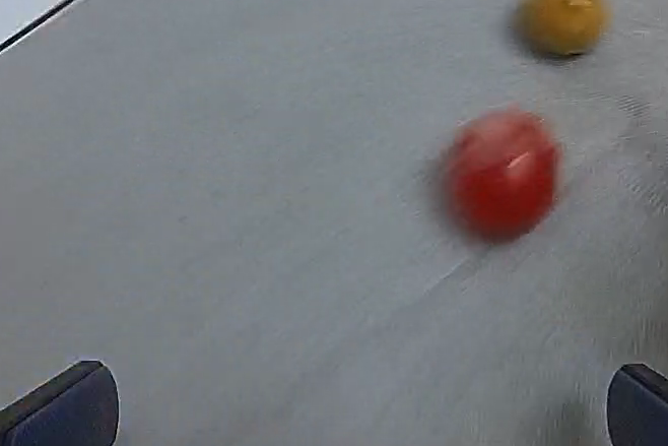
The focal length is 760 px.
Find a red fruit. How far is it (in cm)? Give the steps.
Location: (505, 157)
Opposite edges: (494, 239), (507, 108)
Size in pixels = sqrt((507 - 494)**2 + (239 - 108)**2) = 132 px
Actual size ~ 3.5 cm
Distance = focal length * actual size / size in pixels = 760 * 3.5 / 132 = 20.2 cm
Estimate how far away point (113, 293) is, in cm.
21.2
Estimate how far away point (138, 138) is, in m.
0.246
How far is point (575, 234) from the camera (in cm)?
19.3
